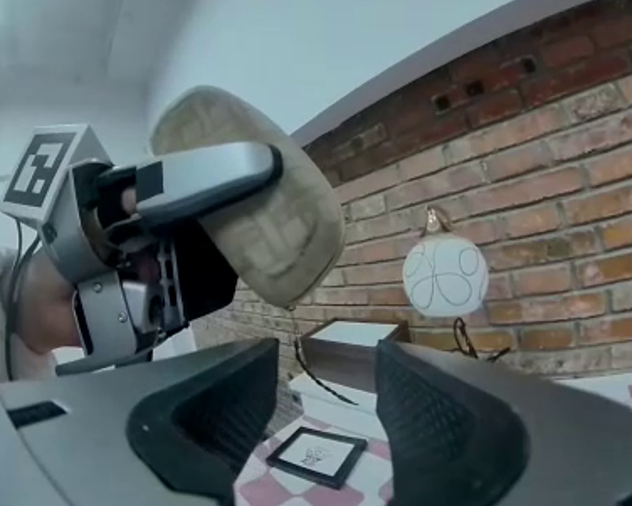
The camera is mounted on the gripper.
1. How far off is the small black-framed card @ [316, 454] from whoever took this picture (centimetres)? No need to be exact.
41 cm
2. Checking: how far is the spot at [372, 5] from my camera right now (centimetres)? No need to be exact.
37 cm
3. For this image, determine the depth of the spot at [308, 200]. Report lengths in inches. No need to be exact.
5 in
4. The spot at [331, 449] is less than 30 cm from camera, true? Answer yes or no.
no
